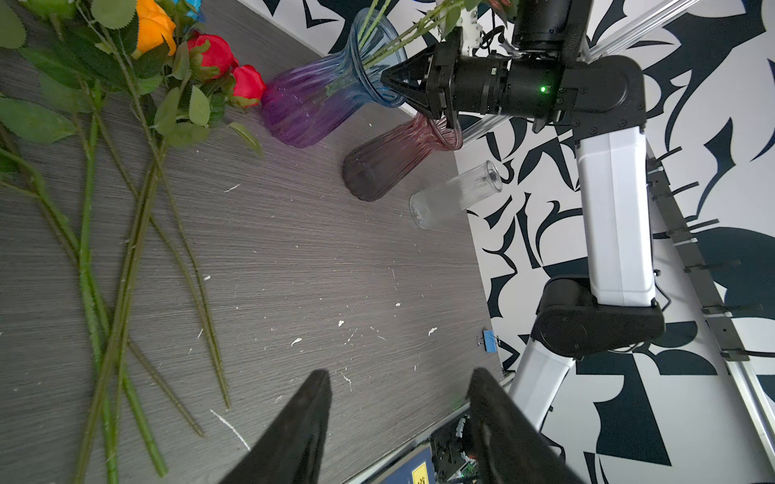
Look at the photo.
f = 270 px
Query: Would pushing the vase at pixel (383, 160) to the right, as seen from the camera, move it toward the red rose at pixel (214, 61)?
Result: no
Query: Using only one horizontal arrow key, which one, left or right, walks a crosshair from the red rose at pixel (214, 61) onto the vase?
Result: right
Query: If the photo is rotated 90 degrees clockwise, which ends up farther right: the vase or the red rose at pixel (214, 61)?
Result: the red rose
